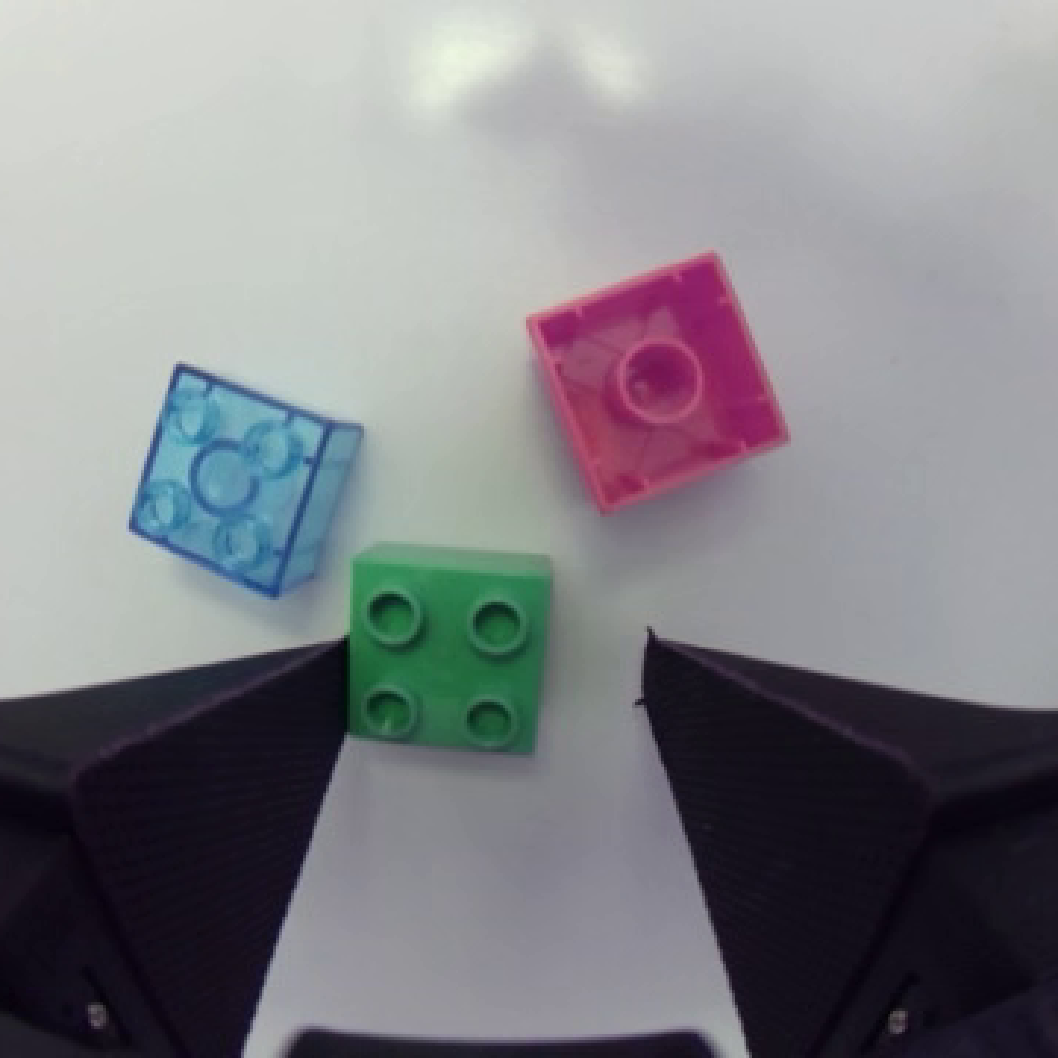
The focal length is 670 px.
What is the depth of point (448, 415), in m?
0.119
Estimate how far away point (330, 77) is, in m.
0.117
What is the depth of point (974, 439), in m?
0.114
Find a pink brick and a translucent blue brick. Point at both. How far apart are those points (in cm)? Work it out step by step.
Pink brick: pixel (653, 368), depth ≈ 9.9 cm
Translucent blue brick: pixel (248, 456), depth ≈ 10.3 cm
Gap across the image ≈ 6.6 cm
Depth gap = 10.3 - 9.9 = 0.4 cm
Straight-line distance = sqrt(gap across the image^2 + depth gap^2) = sqrt(6.6^2 + 0.4^2) = 6.6 cm
